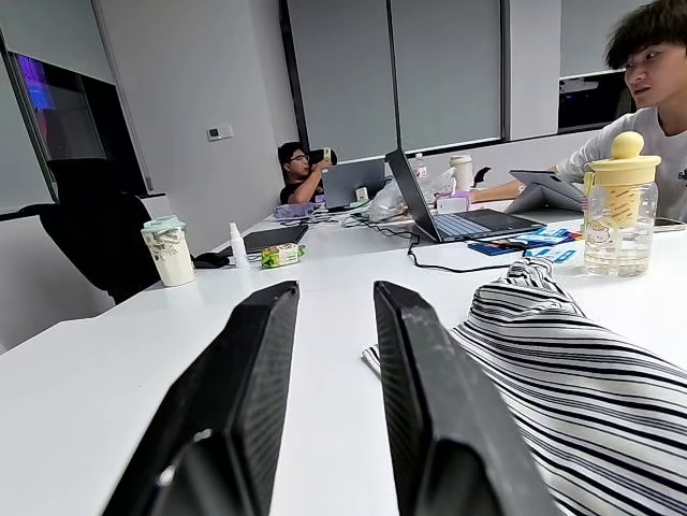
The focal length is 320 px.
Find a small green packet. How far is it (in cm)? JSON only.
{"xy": [281, 255], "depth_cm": 76.0}
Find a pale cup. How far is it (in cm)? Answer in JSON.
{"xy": [166, 251], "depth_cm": 68.5}
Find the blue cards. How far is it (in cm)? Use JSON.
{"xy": [536, 240], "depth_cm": 66.6}
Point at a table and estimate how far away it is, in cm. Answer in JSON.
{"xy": [107, 355], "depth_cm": 47.3}
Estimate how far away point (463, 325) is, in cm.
38.1
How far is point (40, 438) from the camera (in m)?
0.320
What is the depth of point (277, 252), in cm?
76.2
